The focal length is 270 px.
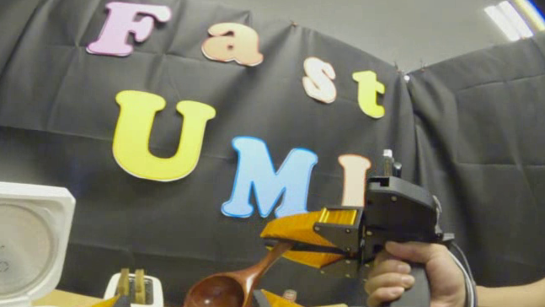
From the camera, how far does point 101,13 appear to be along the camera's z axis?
2.739 feet

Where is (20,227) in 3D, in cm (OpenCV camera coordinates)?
(-38.3, 12.6, 26.5)

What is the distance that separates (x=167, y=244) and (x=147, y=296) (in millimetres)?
318

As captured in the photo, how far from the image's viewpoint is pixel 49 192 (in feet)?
1.016

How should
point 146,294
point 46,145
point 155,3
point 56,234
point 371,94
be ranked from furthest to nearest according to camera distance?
point 371,94
point 155,3
point 46,145
point 146,294
point 56,234

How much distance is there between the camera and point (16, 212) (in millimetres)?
254

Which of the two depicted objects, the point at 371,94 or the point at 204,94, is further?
the point at 371,94

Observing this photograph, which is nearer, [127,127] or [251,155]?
[127,127]

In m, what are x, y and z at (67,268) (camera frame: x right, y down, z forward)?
(-0.677, 0.450, 0.641)

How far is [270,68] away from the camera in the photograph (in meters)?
1.105

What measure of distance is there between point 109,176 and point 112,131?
0.183 meters

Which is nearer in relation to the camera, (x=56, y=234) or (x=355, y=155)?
(x=56, y=234)

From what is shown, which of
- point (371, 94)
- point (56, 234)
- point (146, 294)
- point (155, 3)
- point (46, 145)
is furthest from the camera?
point (371, 94)

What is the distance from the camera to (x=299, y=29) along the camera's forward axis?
1.222m

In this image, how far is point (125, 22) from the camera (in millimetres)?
875

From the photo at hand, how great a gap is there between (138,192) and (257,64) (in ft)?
2.468

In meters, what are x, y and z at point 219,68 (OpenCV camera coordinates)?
(-0.190, -0.385, 1.012)

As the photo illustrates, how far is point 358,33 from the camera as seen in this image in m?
2.230

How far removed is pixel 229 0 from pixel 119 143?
6.740 feet

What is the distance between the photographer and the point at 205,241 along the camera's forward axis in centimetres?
88.3

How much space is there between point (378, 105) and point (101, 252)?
143.4cm

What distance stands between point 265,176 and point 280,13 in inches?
75.58

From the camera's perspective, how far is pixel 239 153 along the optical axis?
98.2 centimetres
